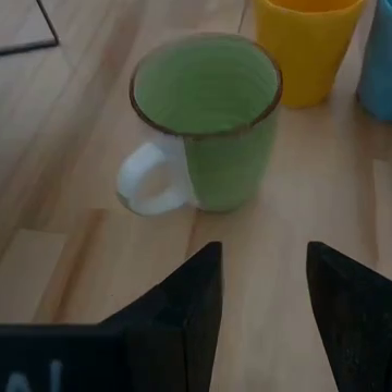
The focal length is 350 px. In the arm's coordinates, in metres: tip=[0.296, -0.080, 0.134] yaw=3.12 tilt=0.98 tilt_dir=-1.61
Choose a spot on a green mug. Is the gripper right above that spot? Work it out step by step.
Green mug: pixel (208, 118)
Spot straight below the gripper: (251, 358)
Gap right in the picture ~ -0.029 m
Gap up in the picture ~ 0.146 m
Picture right, in the arm's axes = (cos(yaw), sin(yaw)) = (cos(3.12), sin(3.12)) = (-1.000, 0.022)
Picture up, in the arm's axes = (-sin(yaw), cos(yaw)) = (-0.022, -1.000)
Move = gap right * picture right + gap up * picture up = -0.029 * (-1.000, 0.022) + 0.146 * (-0.022, -1.000) = (0.026, -0.147) m
Goal = tip + move = (0.296, -0.080) + (0.026, -0.147) = (0.322, -0.227) m
Length of the move = sqrt(0.026**2 + (-0.147)**2) = 0.149 m
Lined up (within 0.02 m)? 0.149 >= 0.02, so no
